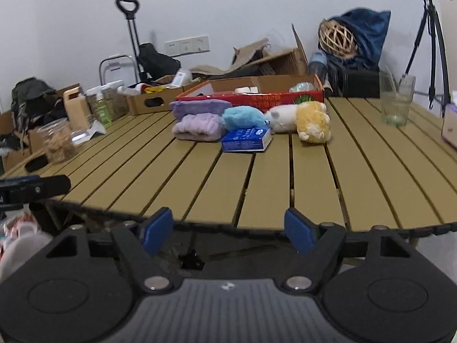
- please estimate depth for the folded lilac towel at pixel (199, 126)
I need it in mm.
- 441 millimetres
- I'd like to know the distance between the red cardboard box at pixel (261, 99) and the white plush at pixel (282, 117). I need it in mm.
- 77 millimetres
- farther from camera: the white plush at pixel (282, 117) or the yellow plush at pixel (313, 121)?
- The white plush
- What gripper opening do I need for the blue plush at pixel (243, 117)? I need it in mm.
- 41 millimetres
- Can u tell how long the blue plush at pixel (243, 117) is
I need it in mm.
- 82 millimetres
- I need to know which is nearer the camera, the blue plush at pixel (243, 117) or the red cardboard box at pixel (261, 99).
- The blue plush
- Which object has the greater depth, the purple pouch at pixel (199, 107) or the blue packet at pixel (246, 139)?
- The purple pouch
